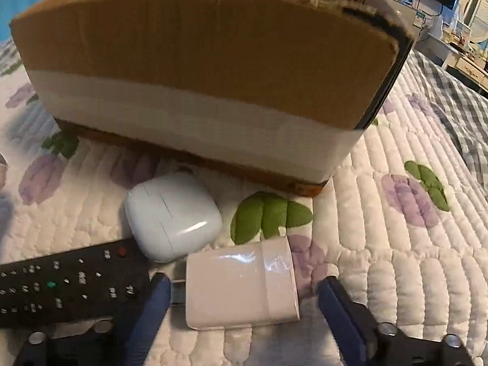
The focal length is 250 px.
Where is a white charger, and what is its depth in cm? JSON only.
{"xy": [242, 284], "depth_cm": 10.8}
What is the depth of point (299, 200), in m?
0.143
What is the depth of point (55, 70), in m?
0.092
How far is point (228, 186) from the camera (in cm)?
15.1
